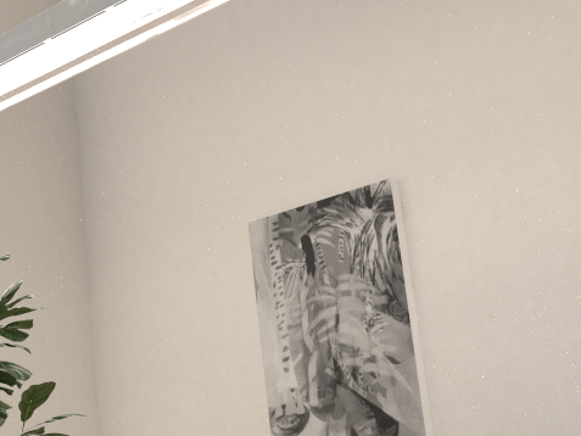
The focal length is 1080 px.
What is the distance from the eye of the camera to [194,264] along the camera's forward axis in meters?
4.74

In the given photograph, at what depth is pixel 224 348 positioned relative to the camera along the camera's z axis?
4.57m

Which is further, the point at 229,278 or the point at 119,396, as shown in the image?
the point at 119,396

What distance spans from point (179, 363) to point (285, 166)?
3.29 ft

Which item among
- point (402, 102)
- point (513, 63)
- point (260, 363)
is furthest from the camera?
point (260, 363)

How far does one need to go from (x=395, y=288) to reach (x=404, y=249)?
15 cm

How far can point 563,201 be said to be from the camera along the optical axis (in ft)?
11.8

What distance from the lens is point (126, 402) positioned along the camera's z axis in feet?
16.2

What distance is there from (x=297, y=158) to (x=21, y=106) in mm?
1497

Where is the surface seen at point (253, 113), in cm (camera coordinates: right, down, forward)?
(-15, -44, 460)

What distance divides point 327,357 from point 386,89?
1.06 meters

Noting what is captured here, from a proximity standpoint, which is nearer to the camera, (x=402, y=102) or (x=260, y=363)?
(x=402, y=102)

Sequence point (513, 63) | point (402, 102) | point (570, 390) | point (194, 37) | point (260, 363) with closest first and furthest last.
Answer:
point (570, 390)
point (513, 63)
point (402, 102)
point (260, 363)
point (194, 37)

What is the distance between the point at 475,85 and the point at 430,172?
0.36m

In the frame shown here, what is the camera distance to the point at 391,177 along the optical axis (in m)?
4.09

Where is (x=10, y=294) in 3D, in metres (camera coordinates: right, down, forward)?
(-0.52, 0.14, 2.06)

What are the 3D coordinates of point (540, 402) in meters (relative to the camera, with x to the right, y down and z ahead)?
(0.84, 0.62, 3.59)

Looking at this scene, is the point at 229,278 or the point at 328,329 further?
the point at 229,278

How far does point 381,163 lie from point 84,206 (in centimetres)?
176

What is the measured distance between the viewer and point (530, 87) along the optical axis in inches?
147

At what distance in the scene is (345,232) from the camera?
415 cm

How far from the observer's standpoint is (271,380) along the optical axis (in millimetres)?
4322

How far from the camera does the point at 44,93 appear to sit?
5261 mm
